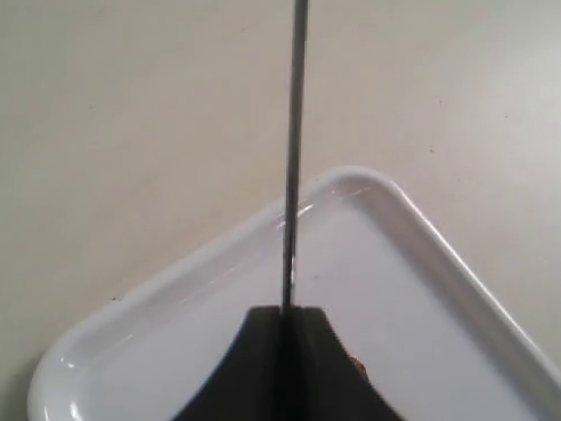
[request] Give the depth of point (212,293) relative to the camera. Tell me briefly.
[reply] Around 0.254 meters.
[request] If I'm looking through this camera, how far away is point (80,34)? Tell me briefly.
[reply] Somewhere near 0.303 meters.
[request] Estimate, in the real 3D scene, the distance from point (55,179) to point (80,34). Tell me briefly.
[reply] Best guess: 0.088 meters.
